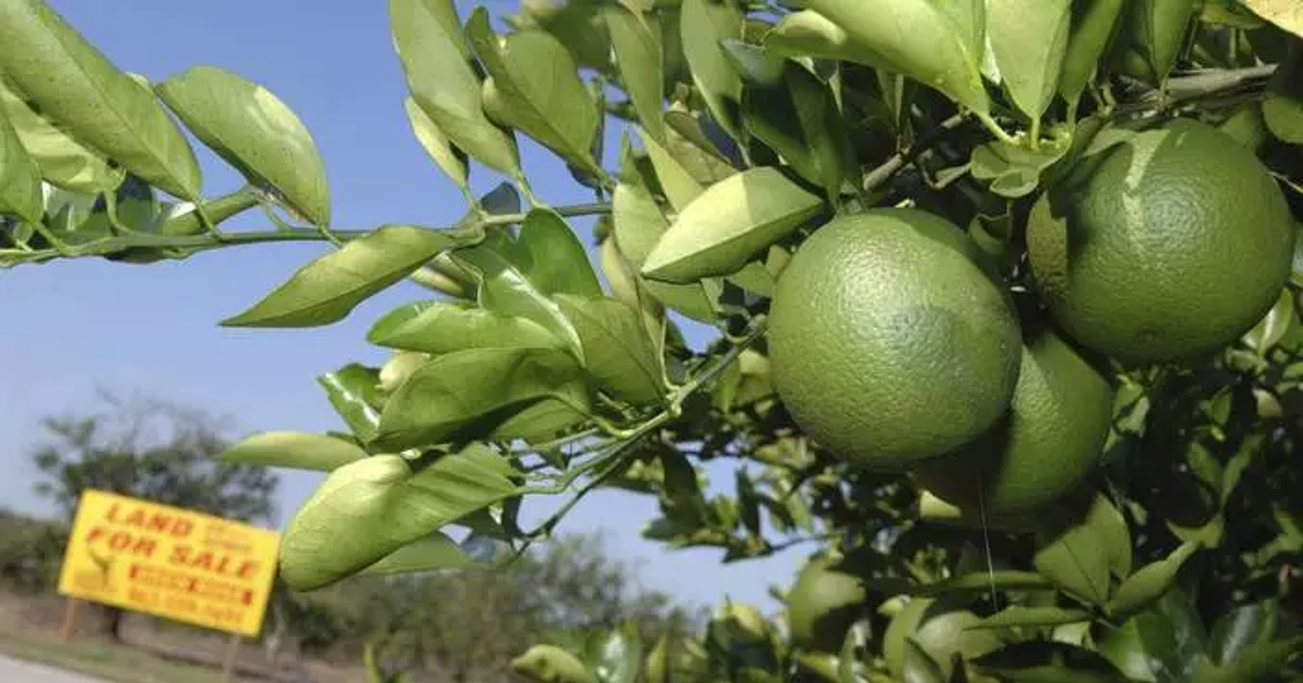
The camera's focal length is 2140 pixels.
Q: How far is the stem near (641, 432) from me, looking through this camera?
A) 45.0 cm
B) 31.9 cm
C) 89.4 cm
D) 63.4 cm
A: D)
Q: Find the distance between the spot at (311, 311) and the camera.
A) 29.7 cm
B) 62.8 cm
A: B)
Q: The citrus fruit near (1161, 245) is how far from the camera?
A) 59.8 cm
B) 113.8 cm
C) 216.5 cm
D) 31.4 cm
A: A)
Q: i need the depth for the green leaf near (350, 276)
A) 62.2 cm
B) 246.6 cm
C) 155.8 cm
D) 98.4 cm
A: A)
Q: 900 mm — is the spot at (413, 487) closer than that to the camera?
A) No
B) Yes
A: B)
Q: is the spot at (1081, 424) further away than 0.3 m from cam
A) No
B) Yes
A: B)
